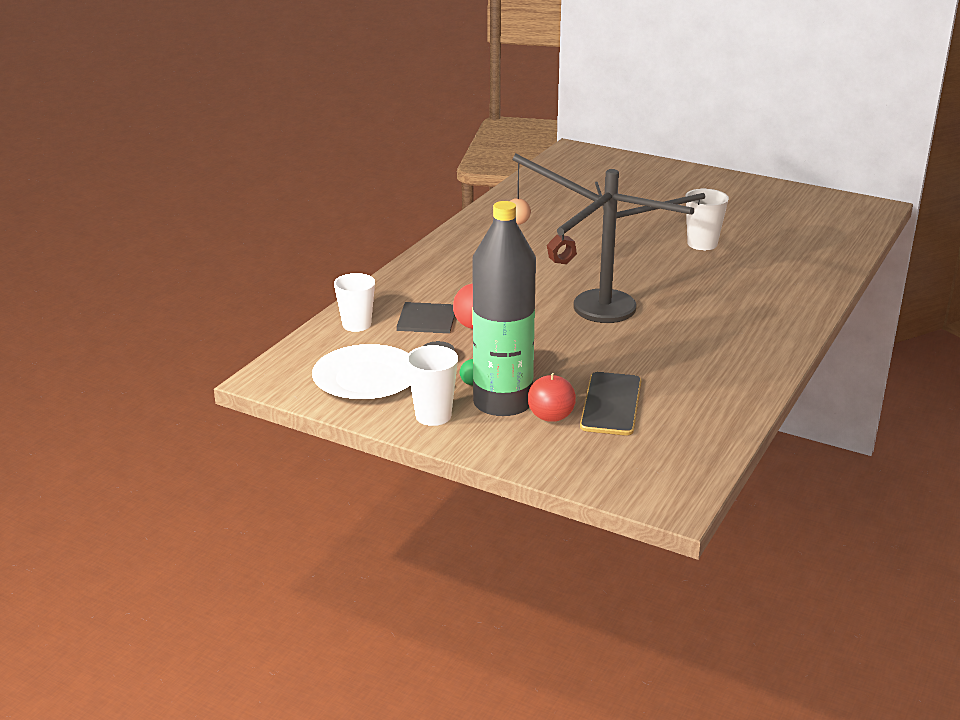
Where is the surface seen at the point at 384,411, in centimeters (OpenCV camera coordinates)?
(-13.9, 7.5, 184.2)

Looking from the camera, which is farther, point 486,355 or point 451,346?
point 451,346

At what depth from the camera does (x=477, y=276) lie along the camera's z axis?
1.740 m

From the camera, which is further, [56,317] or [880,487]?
[56,317]

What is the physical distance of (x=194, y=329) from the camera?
3.299 meters

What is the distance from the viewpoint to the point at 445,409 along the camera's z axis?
5.906 feet

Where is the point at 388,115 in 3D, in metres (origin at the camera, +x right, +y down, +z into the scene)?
(-0.342, -0.913, 4.726)

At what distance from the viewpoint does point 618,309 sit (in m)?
2.085

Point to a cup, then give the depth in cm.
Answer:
[706,219], 210.0 cm

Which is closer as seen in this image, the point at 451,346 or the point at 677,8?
the point at 451,346

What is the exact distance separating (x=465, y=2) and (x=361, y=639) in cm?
443.8

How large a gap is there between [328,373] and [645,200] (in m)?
0.554

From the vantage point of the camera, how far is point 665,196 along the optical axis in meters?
2.530

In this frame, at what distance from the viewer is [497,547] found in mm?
2522

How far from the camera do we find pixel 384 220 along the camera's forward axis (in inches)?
153.47

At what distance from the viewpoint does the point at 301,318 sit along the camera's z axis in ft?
10.993

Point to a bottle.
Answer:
(503, 316)

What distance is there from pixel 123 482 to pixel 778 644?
139.5 cm

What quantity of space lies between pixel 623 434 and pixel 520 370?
17.1 centimetres
